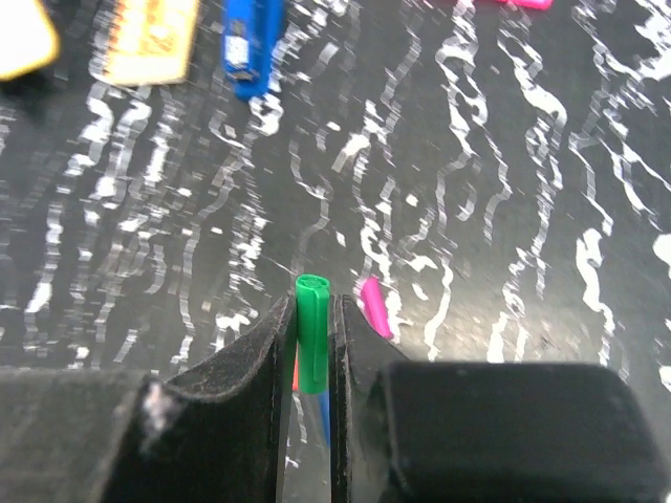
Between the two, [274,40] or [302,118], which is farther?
[274,40]

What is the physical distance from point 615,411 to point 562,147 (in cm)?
30.5

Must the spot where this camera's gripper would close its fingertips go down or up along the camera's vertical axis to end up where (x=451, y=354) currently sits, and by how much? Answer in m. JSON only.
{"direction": "down", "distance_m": 0.049}

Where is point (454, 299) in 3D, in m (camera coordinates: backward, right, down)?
(-0.280, 0.080, 0.030)

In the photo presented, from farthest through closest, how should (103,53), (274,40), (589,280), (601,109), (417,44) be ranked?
(103,53), (274,40), (417,44), (601,109), (589,280)

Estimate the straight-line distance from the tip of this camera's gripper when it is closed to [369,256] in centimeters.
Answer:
15.4

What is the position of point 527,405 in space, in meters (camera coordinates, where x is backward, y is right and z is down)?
(-0.032, 0.015, 0.012)

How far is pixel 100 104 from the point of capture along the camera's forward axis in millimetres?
391

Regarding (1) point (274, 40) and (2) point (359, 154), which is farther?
(1) point (274, 40)

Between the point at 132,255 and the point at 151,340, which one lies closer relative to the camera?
the point at 151,340

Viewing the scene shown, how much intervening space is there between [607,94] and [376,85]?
0.168 m

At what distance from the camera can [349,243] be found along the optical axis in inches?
11.99

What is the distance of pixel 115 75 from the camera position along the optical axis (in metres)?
0.383

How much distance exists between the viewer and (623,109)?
0.287 m

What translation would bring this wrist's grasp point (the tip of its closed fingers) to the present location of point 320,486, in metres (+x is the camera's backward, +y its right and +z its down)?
(-0.119, -0.002, 0.135)

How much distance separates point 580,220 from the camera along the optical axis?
27.5cm

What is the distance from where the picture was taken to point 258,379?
0.072 m

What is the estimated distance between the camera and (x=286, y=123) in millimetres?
342

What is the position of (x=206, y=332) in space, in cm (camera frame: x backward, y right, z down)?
(-31.1, -9.8, 5.8)

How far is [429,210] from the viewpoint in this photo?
299mm

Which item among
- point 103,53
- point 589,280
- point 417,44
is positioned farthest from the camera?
point 103,53

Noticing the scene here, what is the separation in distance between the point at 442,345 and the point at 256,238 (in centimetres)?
15.9

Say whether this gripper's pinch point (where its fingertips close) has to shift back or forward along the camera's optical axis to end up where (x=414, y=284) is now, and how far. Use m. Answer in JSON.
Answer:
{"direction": "forward", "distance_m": 0.138}

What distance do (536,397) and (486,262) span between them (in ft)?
0.864

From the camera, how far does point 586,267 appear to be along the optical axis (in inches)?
10.51

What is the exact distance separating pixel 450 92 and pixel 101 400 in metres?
0.335

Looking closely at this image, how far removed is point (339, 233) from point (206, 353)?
5.27 inches
